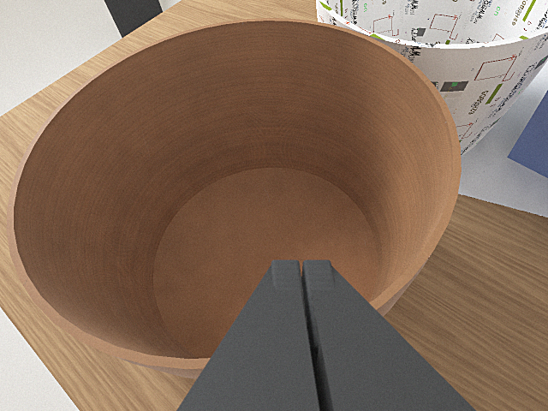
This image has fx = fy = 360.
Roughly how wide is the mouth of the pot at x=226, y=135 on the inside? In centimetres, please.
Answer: 19.4
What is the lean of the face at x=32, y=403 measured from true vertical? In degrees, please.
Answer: 90
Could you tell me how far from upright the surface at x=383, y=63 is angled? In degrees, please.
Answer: 2
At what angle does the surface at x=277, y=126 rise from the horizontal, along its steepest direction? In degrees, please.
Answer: 80
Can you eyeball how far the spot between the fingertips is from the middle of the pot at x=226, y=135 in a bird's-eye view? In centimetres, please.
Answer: 9.0
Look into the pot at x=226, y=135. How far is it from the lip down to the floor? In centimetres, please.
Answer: 11.8
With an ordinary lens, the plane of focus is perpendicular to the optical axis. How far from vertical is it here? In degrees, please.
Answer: 55
